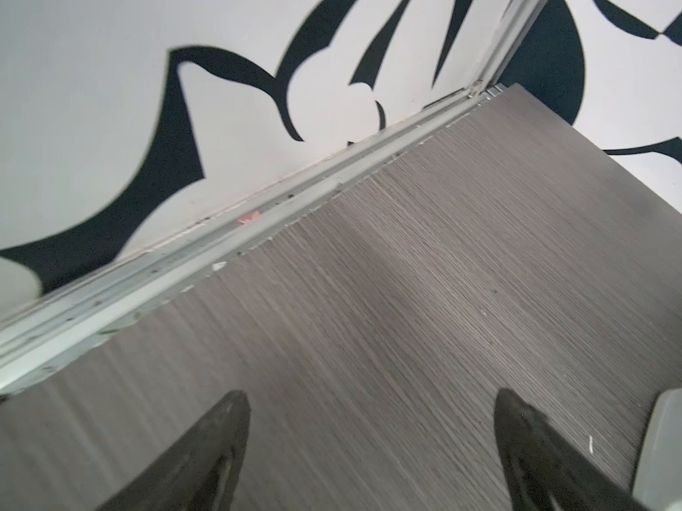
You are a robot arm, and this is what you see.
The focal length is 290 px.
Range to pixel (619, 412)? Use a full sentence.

Pixel (619, 412) has a depth from the camera of 19.9 centimeters.

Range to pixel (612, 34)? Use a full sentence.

Pixel (612, 34) has a depth from the camera of 32.6 centimeters.

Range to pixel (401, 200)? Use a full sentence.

Pixel (401, 200) has a depth from the camera of 26.6 centimeters.

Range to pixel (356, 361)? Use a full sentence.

Pixel (356, 361) has a depth from the camera of 18.3 centimeters.

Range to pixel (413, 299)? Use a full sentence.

Pixel (413, 299) has a depth from the camera of 21.5 centimeters.

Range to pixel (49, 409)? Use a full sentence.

Pixel (49, 409) has a depth from the camera of 14.9 centimeters.

